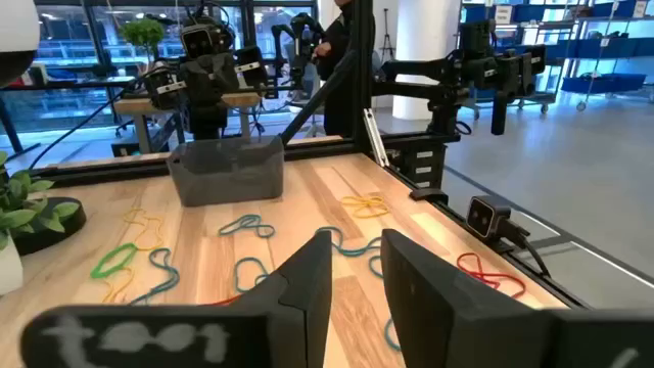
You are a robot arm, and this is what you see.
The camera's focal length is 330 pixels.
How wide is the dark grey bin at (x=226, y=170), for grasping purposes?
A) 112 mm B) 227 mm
A)
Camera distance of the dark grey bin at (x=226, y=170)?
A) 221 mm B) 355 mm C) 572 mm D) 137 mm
C)
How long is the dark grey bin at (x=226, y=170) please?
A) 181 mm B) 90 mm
A)
